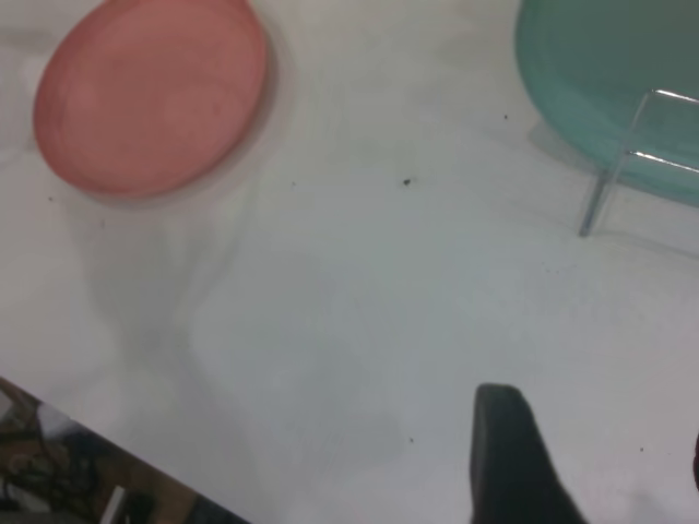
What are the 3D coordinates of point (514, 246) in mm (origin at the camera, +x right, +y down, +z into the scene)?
(107, -13, 414)

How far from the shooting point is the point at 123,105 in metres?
0.540

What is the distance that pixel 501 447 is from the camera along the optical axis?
0.328ft

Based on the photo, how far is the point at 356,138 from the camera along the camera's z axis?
47.4 centimetres

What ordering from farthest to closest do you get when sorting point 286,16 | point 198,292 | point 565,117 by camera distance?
1. point 286,16
2. point 198,292
3. point 565,117

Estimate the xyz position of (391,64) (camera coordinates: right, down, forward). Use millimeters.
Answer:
(35, -148, 487)

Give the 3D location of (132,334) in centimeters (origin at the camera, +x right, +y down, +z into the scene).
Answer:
(-14.8, 4.7, 46.9)

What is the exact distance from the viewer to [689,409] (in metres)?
0.357

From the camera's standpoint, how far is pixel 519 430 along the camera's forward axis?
0.345 feet

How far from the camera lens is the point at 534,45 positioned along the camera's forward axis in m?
0.394

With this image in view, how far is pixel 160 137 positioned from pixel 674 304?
0.378m

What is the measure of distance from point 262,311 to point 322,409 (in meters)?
0.080

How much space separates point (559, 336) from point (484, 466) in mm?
309

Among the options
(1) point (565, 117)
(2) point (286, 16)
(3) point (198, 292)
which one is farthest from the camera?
(2) point (286, 16)

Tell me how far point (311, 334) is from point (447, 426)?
104 mm

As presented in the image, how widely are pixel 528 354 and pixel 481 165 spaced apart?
13.0cm

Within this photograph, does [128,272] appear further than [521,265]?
Yes

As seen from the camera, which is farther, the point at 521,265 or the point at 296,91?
the point at 296,91

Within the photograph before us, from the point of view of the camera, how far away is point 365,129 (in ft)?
1.557

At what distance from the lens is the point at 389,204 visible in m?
0.449

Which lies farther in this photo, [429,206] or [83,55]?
[83,55]

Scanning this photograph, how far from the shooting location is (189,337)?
456 mm

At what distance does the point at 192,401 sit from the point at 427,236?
18.8cm
